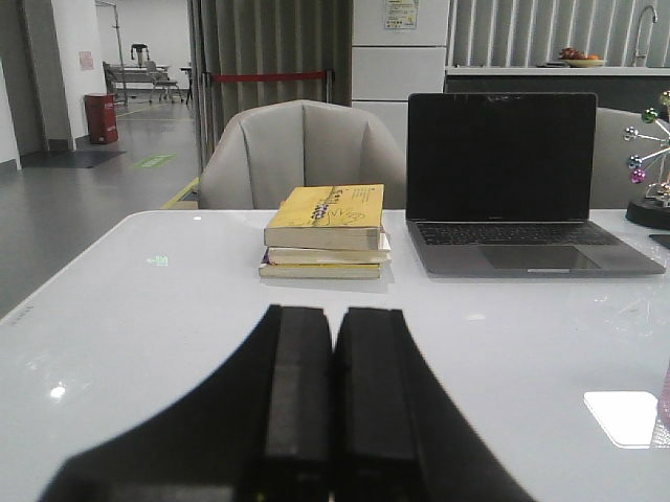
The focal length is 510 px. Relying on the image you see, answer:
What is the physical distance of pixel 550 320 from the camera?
546mm

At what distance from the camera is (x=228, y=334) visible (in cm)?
51.8

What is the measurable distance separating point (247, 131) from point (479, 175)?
1.770 ft

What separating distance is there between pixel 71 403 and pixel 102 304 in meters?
0.18

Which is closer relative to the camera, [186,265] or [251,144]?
[186,265]

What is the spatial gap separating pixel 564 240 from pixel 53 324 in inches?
26.13

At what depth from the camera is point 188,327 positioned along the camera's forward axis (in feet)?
1.74

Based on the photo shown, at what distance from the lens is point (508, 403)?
420mm

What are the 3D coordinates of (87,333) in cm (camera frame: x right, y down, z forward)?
(-24.9, 10.6, 51.9)

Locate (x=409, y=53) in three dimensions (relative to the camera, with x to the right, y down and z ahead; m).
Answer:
(0.434, -1.023, 3.032)

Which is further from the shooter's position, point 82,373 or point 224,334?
point 224,334

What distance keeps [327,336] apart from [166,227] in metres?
0.76

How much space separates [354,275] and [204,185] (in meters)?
0.52

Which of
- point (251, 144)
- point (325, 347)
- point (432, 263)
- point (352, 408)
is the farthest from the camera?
point (251, 144)

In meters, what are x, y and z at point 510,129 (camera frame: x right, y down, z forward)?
(0.275, -0.156, 0.815)

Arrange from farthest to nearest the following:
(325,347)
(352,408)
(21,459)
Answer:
(21,459)
(325,347)
(352,408)

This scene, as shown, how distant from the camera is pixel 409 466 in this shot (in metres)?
0.07

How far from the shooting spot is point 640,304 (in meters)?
0.58

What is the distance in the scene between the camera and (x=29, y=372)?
0.46m

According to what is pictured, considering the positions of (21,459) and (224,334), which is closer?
(21,459)

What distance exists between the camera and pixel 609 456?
1.199 ft

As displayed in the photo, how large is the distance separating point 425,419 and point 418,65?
316.8 cm

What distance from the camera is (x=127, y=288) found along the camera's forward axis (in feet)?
2.02
